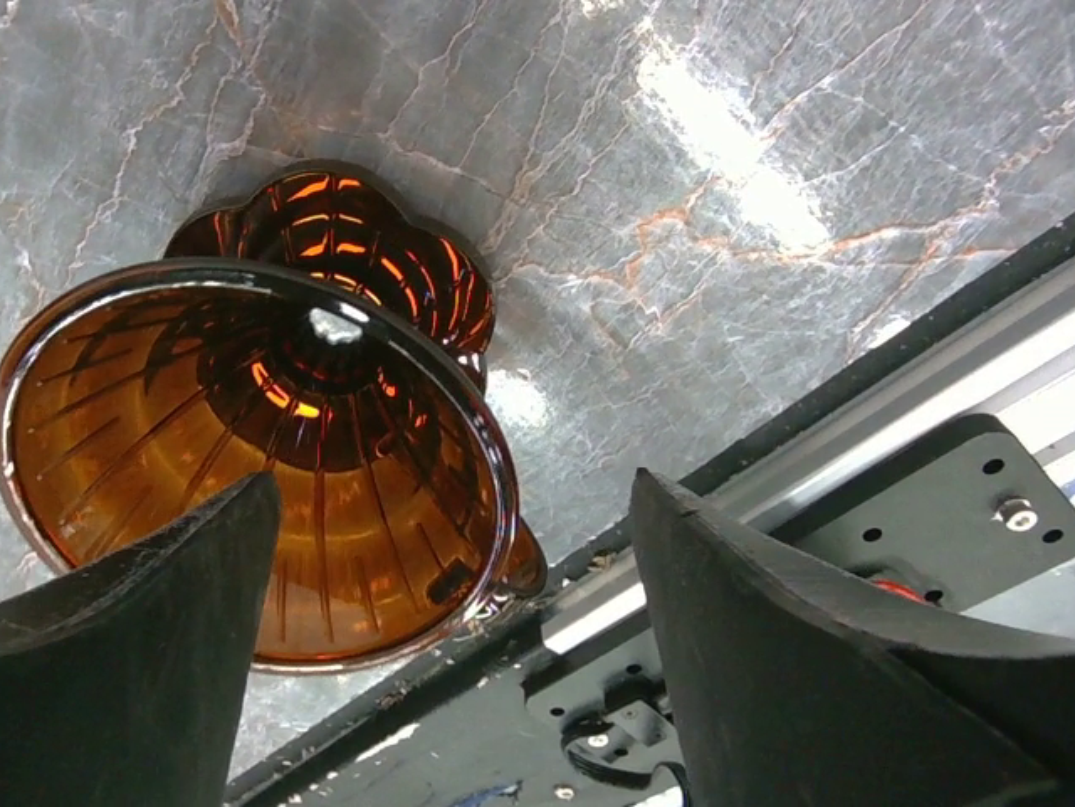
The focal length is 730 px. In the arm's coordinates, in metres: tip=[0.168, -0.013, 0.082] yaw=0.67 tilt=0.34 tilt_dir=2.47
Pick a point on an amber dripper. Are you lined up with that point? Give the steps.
Amber dripper: at (274, 353)
Going straight down, the gripper lands at: (469, 356)
Offset right in the picture: about -0.056 m
Offset up in the picture: about -0.005 m
Picture right, in the arm's axes = (cos(yaw), sin(yaw)) = (cos(0.67), sin(0.67)) = (0.784, 0.621)
Picture up, in the arm's axes = (-sin(yaw), cos(yaw)) = (-0.621, 0.784)
Move = offset right * picture right + offset up * picture up = -0.056 * (0.784, 0.621) + (-0.005) * (-0.621, 0.784) = (-0.041, -0.039) m
New position = tip + move = (0.168, -0.013) + (-0.041, -0.039) = (0.127, -0.052) m
Distance to move = sqrt((-0.041)^2 + (-0.039)^2) = 0.057 m
Lined up (within 0.02 m)? 0.057 >= 0.02, so no
